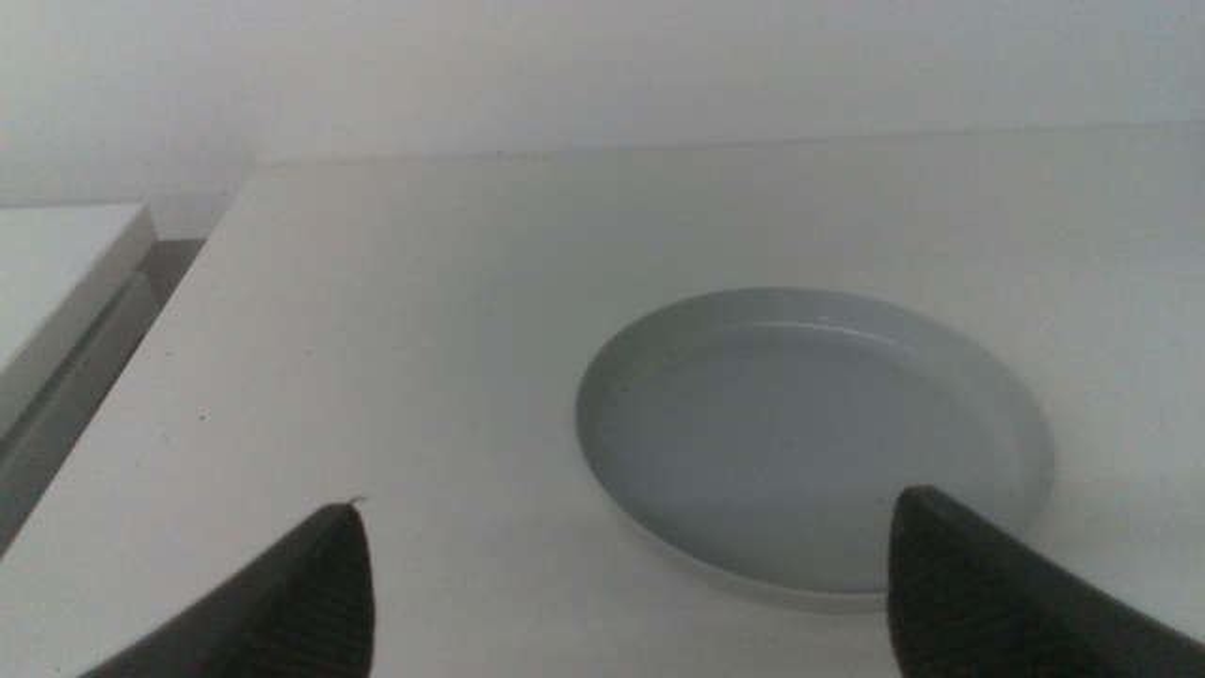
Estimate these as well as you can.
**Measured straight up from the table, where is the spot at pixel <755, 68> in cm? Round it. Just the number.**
6

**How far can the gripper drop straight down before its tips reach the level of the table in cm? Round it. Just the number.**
14

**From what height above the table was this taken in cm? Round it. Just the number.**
23

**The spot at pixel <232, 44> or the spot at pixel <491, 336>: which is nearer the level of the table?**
spot at pixel <491, 336>

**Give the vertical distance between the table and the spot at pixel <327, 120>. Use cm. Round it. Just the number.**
4

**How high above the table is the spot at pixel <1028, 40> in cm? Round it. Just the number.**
7

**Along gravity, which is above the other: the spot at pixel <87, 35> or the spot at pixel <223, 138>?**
spot at pixel <87, 35>

